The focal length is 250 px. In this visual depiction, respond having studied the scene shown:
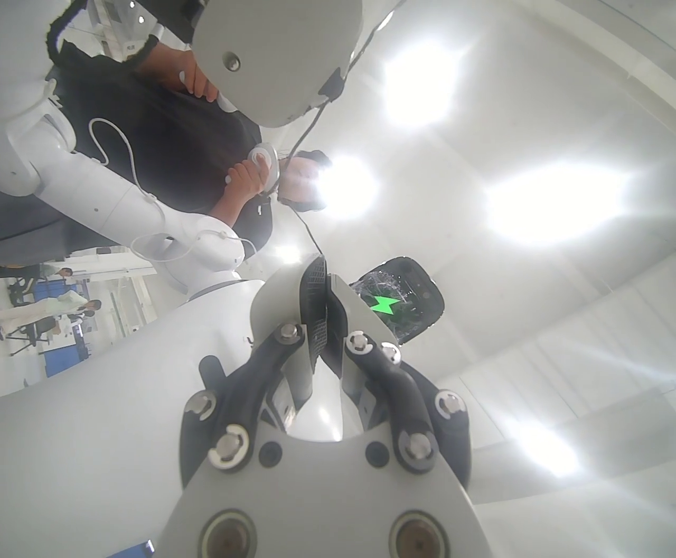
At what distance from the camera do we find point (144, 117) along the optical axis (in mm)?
631

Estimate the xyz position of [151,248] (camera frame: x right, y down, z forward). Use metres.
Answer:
(-0.291, -0.050, 0.406)

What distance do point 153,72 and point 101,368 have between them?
0.80 m

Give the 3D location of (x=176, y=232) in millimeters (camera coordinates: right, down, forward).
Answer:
(-253, -78, 414)

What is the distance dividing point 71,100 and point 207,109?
339mm

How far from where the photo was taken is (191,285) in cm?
43.7

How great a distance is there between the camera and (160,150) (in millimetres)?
663

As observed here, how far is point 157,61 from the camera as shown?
62.8 cm

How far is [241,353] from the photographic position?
0.30 metres

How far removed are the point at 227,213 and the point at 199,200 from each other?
0.12 m

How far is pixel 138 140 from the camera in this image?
0.64 m

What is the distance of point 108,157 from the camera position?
2.057ft

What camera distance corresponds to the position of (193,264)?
0.43 m

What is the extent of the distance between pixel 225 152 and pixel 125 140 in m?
0.25

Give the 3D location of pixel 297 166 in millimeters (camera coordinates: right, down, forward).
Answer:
(-105, -386, 863)

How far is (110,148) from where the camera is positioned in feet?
2.04
